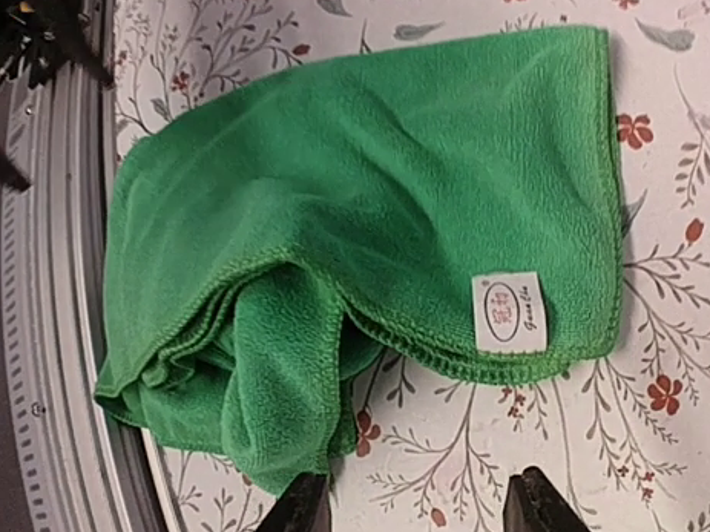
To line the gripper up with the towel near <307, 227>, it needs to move 0.035 m to the left.
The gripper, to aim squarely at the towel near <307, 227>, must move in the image up.
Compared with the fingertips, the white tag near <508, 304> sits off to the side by 0.033 m to the right.
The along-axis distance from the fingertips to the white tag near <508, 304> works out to 0.087 m.
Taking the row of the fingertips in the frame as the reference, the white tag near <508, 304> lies above it.
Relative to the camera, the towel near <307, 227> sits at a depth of 0.173 m.
